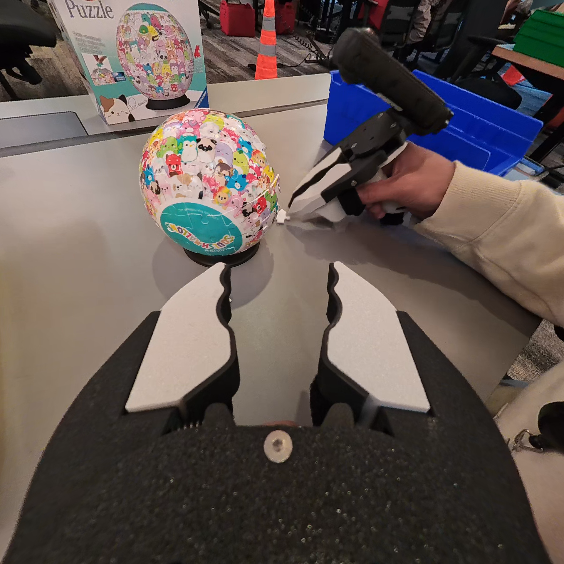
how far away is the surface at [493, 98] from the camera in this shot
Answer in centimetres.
The camera is 156.0 cm from the surface at [493, 98].
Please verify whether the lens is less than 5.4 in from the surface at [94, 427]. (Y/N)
Y
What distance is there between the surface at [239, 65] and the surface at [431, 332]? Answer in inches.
They're about 137.1 in apart.
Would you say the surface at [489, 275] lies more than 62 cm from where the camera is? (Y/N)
N
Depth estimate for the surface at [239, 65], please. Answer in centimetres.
The surface at [239, 65] sits about 263.4 cm away.
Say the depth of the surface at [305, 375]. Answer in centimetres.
The depth is 21.1 cm.
